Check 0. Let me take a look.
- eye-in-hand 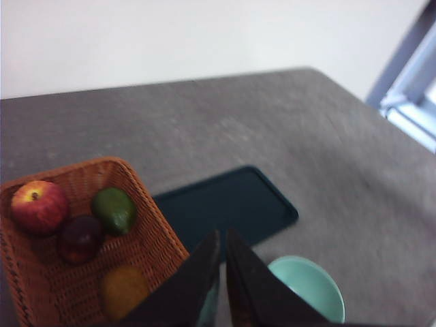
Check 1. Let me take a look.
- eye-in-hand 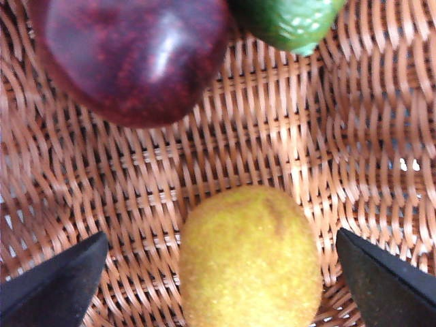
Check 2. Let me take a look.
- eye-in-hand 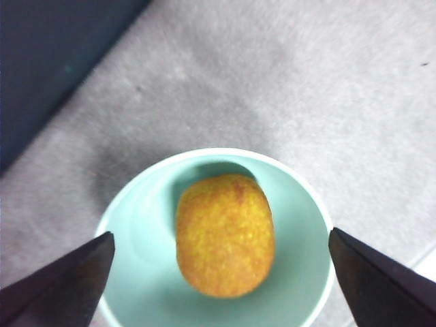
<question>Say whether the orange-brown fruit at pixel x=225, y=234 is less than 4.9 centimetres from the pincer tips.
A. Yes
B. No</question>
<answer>A. Yes</answer>
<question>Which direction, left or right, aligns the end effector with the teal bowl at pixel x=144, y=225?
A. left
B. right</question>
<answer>A. left</answer>
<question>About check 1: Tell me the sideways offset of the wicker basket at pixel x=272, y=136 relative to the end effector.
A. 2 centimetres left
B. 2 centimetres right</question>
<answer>B. 2 centimetres right</answer>
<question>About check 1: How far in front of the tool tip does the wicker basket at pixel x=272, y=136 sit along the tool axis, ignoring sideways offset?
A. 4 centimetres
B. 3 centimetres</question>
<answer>A. 4 centimetres</answer>
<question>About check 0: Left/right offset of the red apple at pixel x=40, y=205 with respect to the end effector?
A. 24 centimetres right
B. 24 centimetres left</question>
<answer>B. 24 centimetres left</answer>
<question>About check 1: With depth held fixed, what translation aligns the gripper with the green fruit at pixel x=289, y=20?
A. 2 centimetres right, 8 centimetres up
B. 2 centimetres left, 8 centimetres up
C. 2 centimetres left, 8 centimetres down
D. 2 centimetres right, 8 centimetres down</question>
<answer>A. 2 centimetres right, 8 centimetres up</answer>
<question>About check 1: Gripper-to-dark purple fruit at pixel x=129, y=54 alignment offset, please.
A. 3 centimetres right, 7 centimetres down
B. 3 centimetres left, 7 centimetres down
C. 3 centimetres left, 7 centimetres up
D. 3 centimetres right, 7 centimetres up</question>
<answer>C. 3 centimetres left, 7 centimetres up</answer>
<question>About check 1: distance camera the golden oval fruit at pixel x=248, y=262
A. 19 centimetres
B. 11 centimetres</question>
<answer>B. 11 centimetres</answer>
